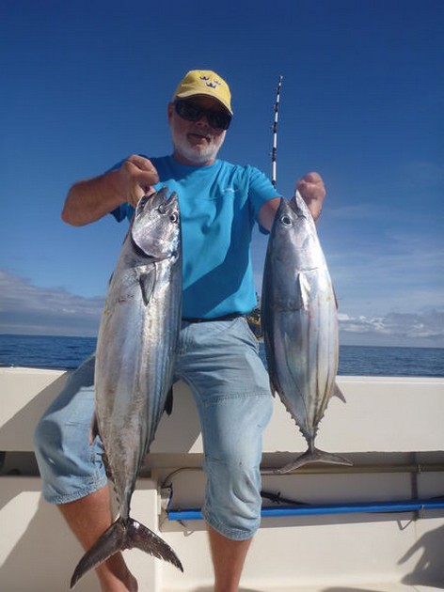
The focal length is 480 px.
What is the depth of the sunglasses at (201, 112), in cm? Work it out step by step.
Opposite edges: (174, 105), (230, 122)
Real size: about 16.8 cm
Size in pixels = sqrt((230 - 174)^2 + (122 - 105)^2) = 59 px
Depth = focal length * real size / size in pixels = 480 * 16.8 / 59 = 136.7 cm
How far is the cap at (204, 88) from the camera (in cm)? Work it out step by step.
Opposite edges: (173, 95), (233, 113)
Real size: about 18.0 cm
Size in pixels = sqrt((233 - 173)^2 + (113 - 95)^2) = 63 px
Depth = focal length * real size / size in pixels = 480 * 18.0 / 63 = 137.1 cm
